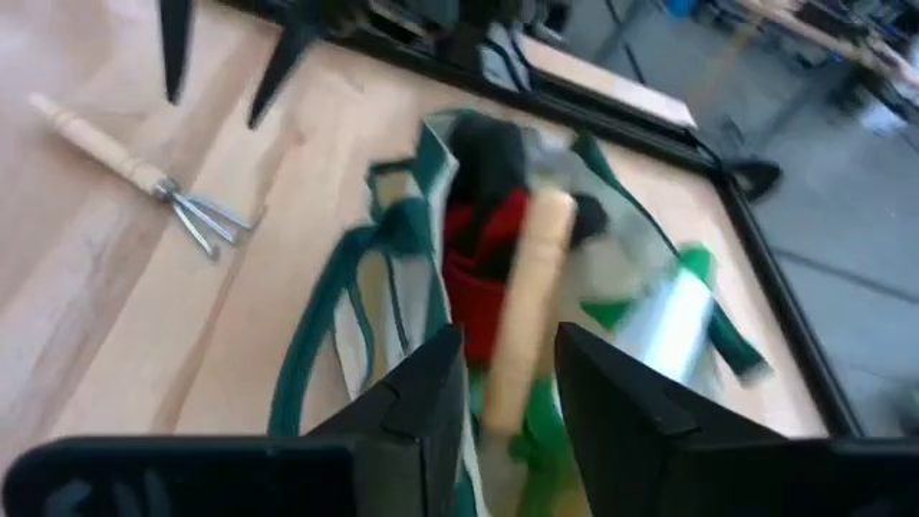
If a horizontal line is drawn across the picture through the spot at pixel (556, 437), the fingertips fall above it.
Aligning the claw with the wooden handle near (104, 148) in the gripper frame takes 23.0 cm to the left and 2.2 cm up.
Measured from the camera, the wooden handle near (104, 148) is 28.2 cm away.
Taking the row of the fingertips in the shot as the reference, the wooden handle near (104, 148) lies above it.
